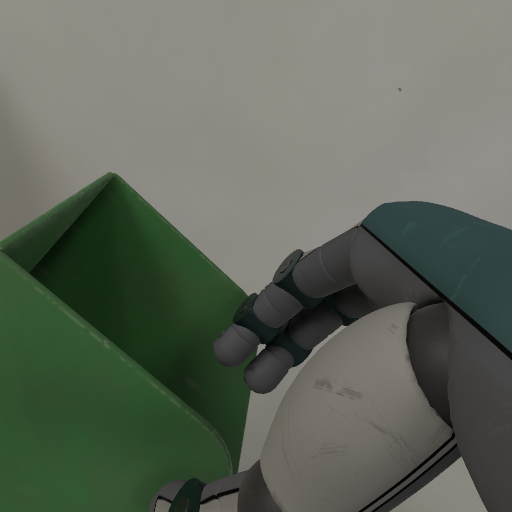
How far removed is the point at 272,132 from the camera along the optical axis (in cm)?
36.2

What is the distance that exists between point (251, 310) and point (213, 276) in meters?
0.065

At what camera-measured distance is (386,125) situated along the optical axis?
13.83 inches

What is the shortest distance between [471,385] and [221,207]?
0.332 m

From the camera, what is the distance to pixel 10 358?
0.158 m

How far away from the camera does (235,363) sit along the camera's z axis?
0.615 feet

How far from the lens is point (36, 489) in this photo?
0.599 feet

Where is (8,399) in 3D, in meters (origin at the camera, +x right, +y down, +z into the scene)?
(-0.084, 0.048, 0.166)

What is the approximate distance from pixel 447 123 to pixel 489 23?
0.216 ft

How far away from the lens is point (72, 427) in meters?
0.168

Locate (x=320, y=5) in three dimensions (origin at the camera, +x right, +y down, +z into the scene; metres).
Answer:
(0.043, -0.166, 0.325)

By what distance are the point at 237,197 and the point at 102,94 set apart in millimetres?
126

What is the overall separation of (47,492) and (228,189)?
251mm

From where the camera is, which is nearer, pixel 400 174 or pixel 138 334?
pixel 138 334

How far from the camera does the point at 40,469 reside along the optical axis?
0.178 metres

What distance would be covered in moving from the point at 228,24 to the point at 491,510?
335mm

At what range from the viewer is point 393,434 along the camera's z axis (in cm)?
8.0

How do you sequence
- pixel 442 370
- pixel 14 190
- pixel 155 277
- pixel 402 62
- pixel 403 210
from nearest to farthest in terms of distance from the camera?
pixel 442 370, pixel 403 210, pixel 155 277, pixel 402 62, pixel 14 190

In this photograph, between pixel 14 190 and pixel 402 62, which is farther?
pixel 14 190

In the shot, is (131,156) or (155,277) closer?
(155,277)

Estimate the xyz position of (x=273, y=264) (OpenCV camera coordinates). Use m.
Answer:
(0.014, 0.007, 0.405)

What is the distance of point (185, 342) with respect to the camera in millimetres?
260

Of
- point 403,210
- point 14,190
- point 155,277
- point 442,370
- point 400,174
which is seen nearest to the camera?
point 442,370
